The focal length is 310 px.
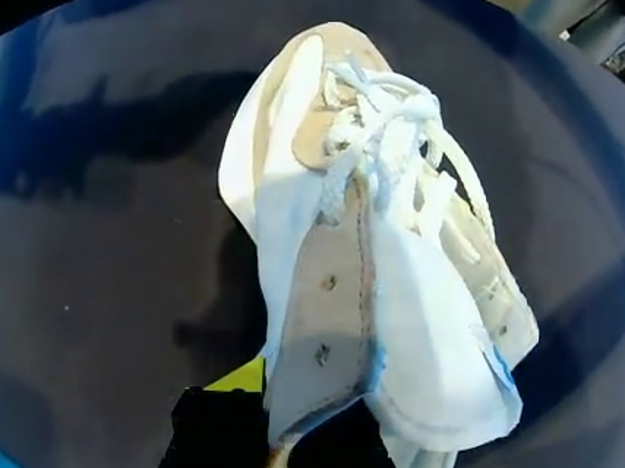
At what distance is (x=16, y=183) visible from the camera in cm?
21.0

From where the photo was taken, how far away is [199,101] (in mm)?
223

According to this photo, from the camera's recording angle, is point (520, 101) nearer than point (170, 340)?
No

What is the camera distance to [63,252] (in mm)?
203

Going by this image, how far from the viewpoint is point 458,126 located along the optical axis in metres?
0.23

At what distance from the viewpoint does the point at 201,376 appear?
0.640ft

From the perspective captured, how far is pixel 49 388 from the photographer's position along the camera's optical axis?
184mm

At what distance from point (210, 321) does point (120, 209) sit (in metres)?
0.11

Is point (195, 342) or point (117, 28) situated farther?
point (117, 28)

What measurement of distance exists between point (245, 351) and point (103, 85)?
10.92 inches

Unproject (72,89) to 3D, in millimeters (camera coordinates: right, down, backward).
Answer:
(-245, -155, -225)

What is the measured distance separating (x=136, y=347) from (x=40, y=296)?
0.12 metres

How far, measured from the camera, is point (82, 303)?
19.8cm

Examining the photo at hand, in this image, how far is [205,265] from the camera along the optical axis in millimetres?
206

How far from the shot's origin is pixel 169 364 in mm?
195

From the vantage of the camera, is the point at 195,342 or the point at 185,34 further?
the point at 185,34

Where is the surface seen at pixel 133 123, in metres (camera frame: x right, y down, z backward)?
(-0.149, -0.096, -0.220)

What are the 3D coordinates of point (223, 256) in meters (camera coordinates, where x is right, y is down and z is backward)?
(-0.062, 0.016, -0.208)

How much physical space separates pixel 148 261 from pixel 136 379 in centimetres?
9.5

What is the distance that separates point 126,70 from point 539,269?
41.6cm

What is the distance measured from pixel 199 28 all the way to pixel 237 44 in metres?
0.05
